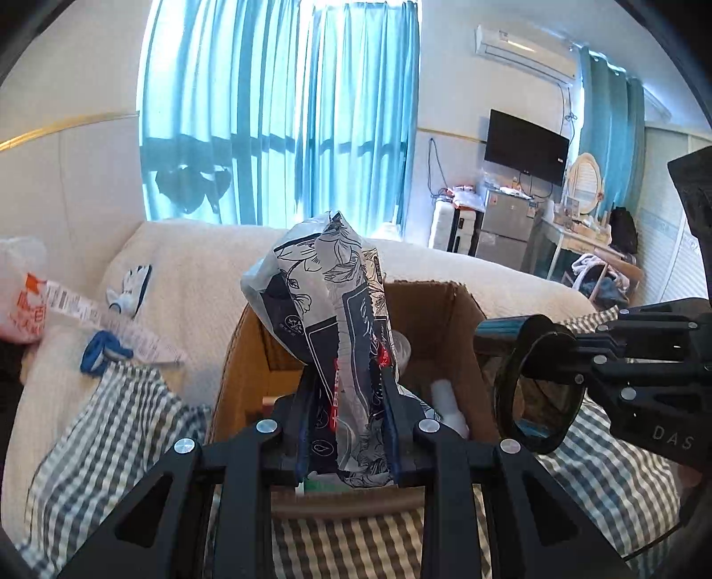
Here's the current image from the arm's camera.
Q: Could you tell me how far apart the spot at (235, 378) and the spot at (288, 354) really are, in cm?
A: 13.3cm.
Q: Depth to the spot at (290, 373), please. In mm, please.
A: 383mm.
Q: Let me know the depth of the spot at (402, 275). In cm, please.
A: 54.7cm.
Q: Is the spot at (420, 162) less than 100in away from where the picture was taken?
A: Yep.
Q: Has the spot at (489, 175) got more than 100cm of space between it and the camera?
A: Yep.
